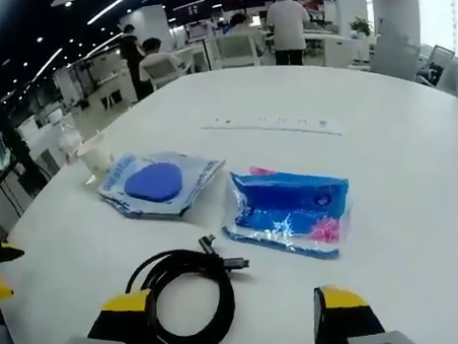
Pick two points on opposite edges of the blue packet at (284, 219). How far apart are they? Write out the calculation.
Actual size: about 8.0 cm
Edge pixels: (280, 248), (291, 173)
Size in pixels = sqrt((291 - 280)^2 + (248 - 173)^2) = 76 px
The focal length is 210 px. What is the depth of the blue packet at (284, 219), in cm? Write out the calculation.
Depth = focal length * actual size / size in pixels = 210 * 8.0 / 76 = 22.1 cm
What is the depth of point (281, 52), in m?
2.06
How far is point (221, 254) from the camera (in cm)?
22.2
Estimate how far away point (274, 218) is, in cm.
23.3
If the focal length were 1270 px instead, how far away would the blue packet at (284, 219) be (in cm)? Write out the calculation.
Depth = focal length * actual size / size in pixels = 1270 * 8.0 / 76 = 133.7 cm
